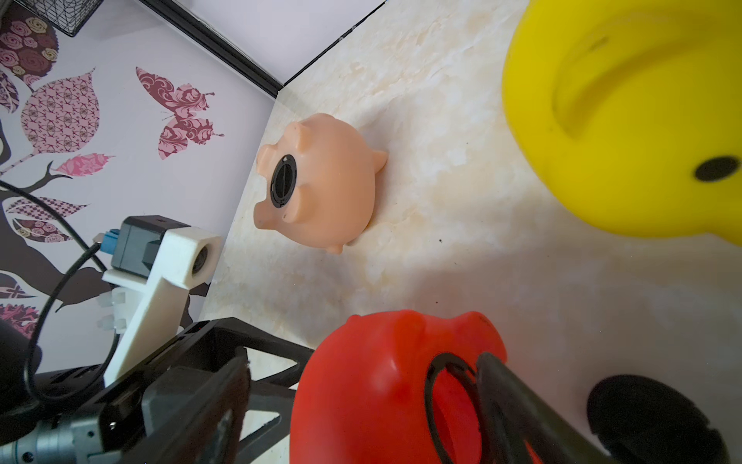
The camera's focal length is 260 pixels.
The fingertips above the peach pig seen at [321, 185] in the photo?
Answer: no
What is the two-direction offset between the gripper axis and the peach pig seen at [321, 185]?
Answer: left by 3.3 cm; up by 2.2 cm
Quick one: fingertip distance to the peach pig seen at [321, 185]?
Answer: approximately 13.9 cm
